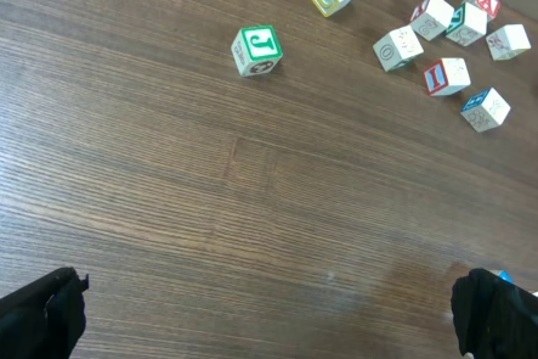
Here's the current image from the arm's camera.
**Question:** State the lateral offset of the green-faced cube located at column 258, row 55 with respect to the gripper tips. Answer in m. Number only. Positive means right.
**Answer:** -0.015

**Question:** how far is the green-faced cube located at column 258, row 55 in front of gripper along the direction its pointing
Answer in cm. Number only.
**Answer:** 24.7

